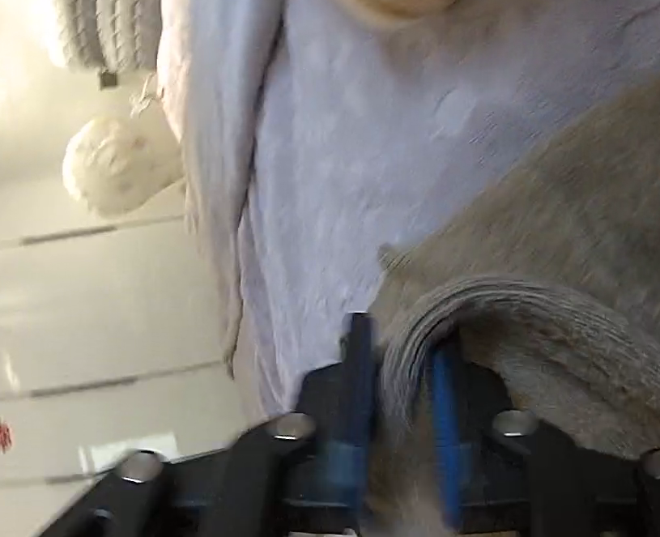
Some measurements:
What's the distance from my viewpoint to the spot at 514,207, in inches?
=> 4.7 inches
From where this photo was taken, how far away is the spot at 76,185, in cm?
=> 183.2 centimeters
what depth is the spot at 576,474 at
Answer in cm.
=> 6.4 centimeters
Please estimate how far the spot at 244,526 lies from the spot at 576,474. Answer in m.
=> 0.048 meters
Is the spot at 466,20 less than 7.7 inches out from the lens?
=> yes
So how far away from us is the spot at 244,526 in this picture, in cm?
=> 6.2 centimeters
